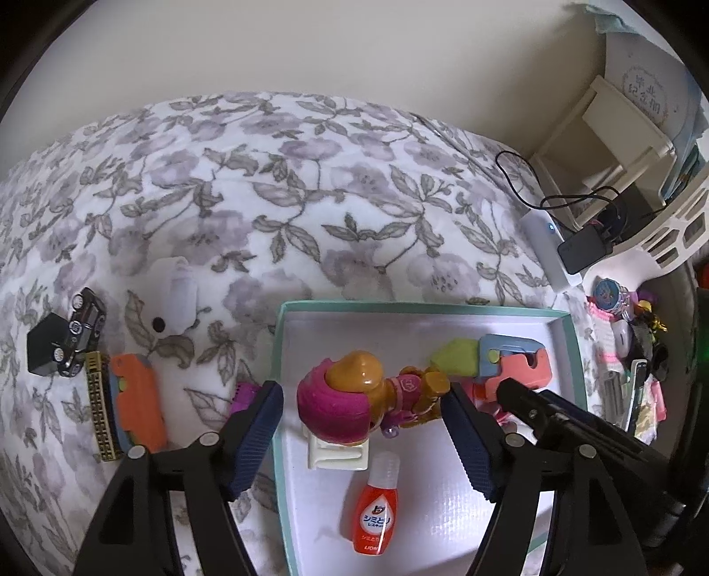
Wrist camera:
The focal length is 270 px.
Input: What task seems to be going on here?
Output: Moving small items into or out of a tray
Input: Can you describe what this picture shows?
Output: A black two-fingered gripper holds a pink and orange toy figure above a white tray with a green rim, which sits on a floral cloth with other small items around it.
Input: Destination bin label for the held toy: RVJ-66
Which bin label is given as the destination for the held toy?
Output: The destination bin label is RVJ-66.
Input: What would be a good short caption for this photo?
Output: Gripper holding a toy over a tray
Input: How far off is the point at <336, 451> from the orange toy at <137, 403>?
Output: Approx. 131 millimeters.
